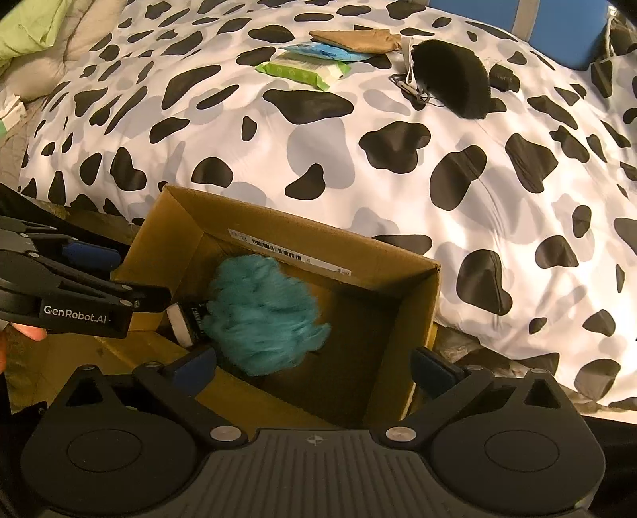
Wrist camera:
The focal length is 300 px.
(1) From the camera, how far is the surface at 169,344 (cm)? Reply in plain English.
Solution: The surface at 169,344 has a depth from the camera of 27.1 cm.
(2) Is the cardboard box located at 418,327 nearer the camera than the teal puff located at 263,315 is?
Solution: yes
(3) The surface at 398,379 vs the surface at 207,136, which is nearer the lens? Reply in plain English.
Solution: When the surface at 398,379 and the surface at 207,136 are compared by distance to the camera, the closer is the surface at 398,379.
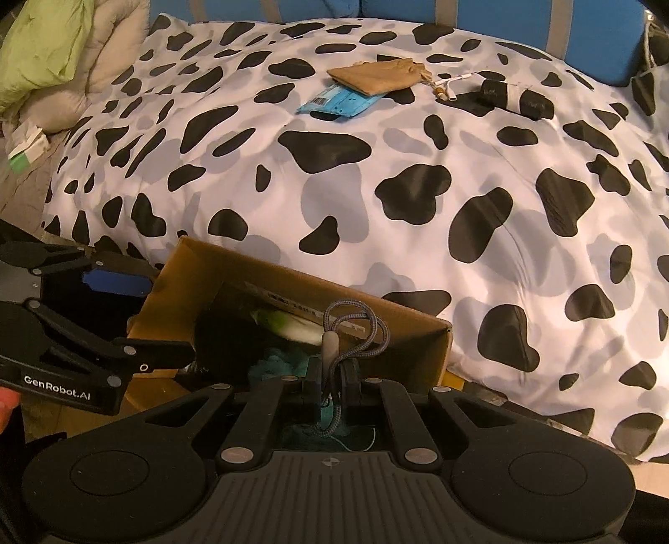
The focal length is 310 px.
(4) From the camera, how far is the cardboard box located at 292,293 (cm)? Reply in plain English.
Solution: The cardboard box located at 292,293 has a depth from the camera of 26.8 cm.
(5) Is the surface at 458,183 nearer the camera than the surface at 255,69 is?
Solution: yes
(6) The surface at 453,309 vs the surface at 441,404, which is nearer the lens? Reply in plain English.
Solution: When the surface at 453,309 and the surface at 441,404 are compared by distance to the camera, the closer is the surface at 441,404.
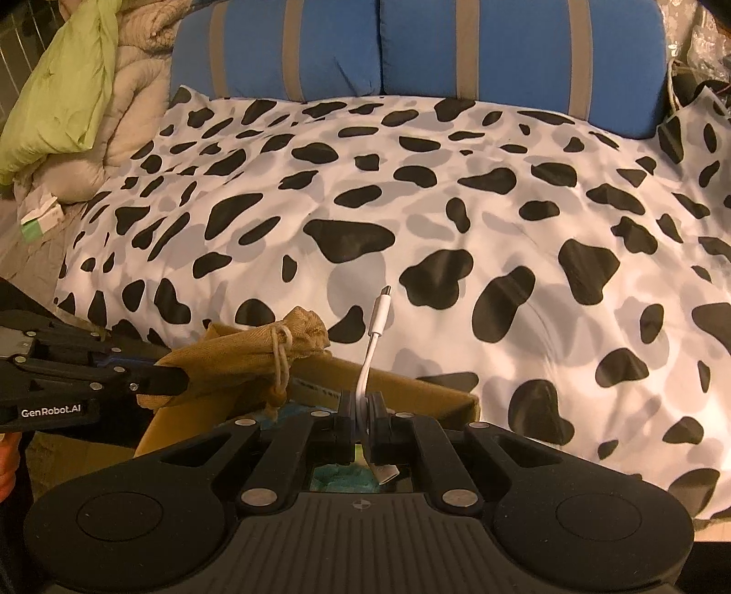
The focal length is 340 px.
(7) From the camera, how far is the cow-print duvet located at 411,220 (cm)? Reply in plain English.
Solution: The cow-print duvet located at 411,220 has a depth from the camera of 37.3 cm.
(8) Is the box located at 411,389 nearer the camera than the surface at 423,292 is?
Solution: yes
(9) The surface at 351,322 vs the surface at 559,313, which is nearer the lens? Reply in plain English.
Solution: When the surface at 351,322 and the surface at 559,313 are compared by distance to the camera, the closer is the surface at 559,313.
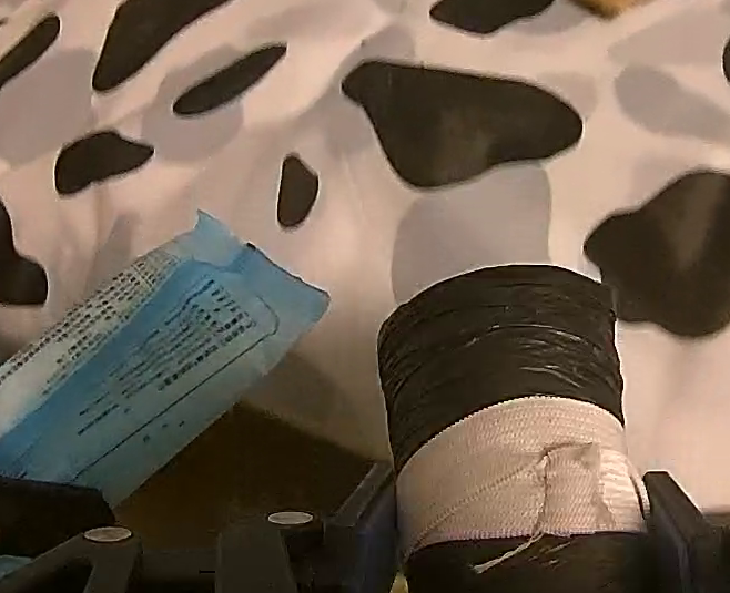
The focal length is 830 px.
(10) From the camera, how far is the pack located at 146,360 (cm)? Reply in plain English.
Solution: The pack located at 146,360 has a depth from the camera of 20.8 cm.
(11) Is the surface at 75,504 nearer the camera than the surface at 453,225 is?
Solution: yes
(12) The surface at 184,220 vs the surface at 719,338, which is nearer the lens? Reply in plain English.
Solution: When the surface at 184,220 and the surface at 719,338 are compared by distance to the camera, the closer is the surface at 719,338.
